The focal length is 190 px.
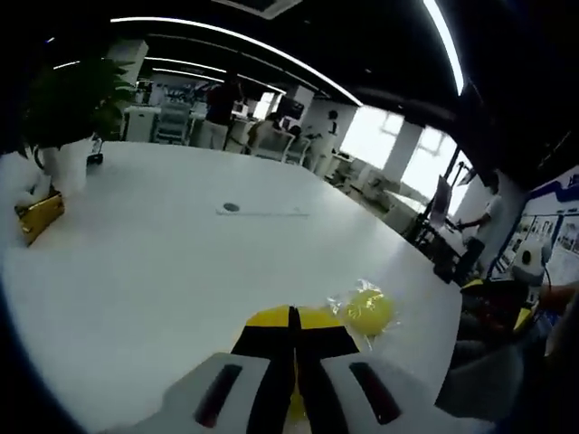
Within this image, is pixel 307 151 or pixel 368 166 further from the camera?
pixel 368 166

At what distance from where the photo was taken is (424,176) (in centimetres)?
384.0

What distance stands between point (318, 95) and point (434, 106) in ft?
14.731

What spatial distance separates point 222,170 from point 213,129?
2.113 metres

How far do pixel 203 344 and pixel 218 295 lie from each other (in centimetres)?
8.0

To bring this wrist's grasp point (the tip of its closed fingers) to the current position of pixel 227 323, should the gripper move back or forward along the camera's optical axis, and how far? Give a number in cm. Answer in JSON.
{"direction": "forward", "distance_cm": 8.1}

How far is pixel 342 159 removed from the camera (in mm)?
4600

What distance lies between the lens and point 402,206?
1.988m

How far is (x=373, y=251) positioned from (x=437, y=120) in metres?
4.762

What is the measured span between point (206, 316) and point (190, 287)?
5.1 centimetres

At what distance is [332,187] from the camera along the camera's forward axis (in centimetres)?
105.9

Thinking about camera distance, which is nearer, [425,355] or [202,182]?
[425,355]

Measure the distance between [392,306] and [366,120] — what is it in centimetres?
589.5

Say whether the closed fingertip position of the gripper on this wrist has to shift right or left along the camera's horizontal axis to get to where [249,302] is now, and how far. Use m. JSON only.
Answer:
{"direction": "left", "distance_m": 0.061}

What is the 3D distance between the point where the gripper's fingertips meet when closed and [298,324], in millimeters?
40

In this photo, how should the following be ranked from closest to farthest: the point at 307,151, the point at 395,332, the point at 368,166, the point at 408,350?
1. the point at 408,350
2. the point at 395,332
3. the point at 307,151
4. the point at 368,166

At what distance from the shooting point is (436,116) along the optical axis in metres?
2.994

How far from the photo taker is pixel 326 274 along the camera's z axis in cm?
36.8

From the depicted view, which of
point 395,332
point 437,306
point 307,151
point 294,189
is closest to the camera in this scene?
point 395,332

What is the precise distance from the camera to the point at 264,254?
1.169 feet

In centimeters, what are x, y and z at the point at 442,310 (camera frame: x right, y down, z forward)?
(42.1, 26.4, 36.8)

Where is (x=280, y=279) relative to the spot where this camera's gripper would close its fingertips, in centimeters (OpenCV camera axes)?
(-2.1, 5.6, 18.8)

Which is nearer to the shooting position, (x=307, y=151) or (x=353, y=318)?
(x=353, y=318)

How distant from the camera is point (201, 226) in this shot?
0.351 m

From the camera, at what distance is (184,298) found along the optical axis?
0.677ft

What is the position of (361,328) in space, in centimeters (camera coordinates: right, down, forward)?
(10.7, 17.6, 25.2)

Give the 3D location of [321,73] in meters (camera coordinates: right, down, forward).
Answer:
(0.687, -3.517, 3.702)
